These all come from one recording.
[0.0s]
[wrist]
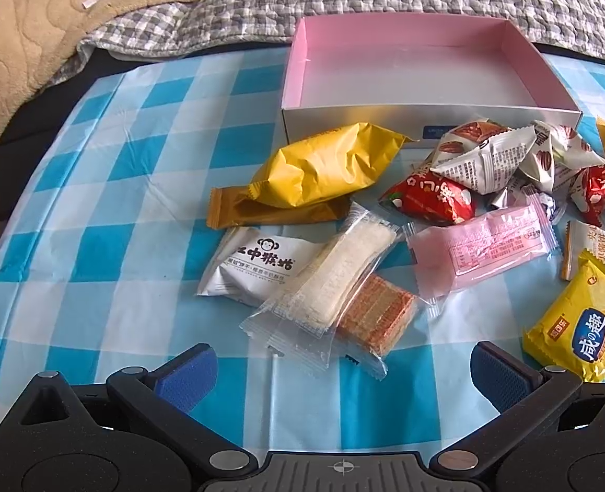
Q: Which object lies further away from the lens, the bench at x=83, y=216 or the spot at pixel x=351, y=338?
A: The bench at x=83, y=216
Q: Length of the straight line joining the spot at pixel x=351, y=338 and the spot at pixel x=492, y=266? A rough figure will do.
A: 9 cm
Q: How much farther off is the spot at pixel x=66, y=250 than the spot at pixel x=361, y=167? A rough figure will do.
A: 5 cm
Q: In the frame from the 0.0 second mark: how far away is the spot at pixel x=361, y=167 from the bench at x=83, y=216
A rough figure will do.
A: 25 cm
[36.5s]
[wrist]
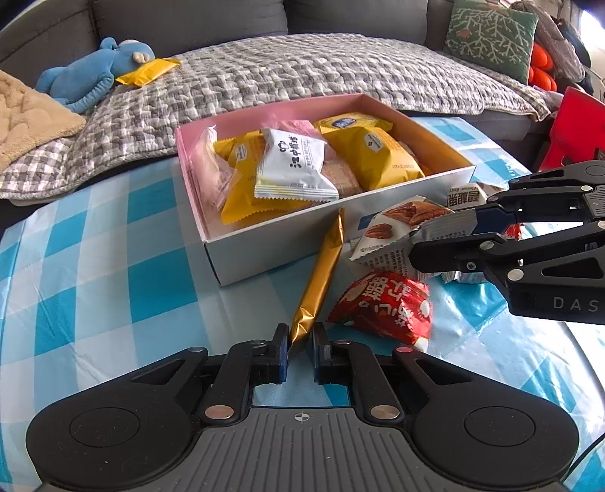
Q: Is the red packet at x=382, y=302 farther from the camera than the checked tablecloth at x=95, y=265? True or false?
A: False
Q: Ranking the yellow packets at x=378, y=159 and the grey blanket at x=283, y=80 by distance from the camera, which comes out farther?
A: The grey blanket
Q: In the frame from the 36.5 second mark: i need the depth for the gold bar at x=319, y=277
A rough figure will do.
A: 16 cm
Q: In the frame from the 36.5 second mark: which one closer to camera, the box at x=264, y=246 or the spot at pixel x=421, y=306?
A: The spot at pixel x=421, y=306
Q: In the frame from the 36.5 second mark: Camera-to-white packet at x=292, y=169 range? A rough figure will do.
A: 20 cm
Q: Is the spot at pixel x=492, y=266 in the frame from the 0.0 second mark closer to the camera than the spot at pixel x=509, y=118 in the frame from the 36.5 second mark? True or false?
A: True
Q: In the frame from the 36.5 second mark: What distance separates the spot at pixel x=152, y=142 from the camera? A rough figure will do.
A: 29 cm
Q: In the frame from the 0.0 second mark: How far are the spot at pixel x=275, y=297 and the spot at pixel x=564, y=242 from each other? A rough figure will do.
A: 20 cm
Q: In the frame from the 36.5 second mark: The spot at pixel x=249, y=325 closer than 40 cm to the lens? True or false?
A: True
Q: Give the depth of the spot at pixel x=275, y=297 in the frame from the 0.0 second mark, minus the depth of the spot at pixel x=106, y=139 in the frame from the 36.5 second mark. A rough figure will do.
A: -5 cm
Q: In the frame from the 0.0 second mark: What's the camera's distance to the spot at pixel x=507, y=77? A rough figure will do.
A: 36 cm
